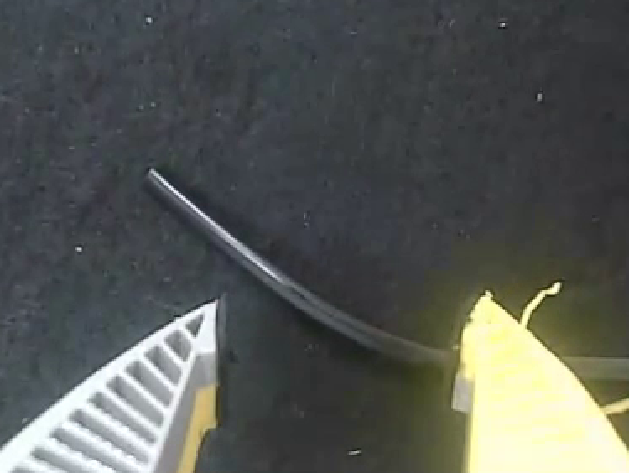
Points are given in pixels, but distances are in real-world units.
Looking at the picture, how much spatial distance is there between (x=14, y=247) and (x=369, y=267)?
0.239 feet

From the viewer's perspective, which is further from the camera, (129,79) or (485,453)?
(129,79)

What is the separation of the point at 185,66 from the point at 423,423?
89mm

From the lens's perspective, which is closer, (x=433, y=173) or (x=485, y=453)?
(x=485, y=453)

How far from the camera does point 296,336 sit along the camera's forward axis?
0.516ft

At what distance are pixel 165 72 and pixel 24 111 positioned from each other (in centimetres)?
3.0

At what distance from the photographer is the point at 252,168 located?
159 mm

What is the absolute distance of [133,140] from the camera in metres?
0.158

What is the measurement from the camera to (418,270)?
161mm

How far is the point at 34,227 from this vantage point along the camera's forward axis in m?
0.154

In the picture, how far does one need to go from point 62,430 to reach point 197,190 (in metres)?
0.072

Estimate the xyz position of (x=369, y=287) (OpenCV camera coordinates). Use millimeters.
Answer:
(12, 11, 160)

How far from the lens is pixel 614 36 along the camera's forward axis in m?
0.170

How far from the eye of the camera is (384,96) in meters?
0.164

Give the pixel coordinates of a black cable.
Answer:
(284,287)

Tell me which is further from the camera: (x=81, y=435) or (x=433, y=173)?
(x=433, y=173)

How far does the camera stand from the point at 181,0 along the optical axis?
6.35 inches

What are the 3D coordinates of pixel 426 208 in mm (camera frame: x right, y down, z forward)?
(24, -6, 162)
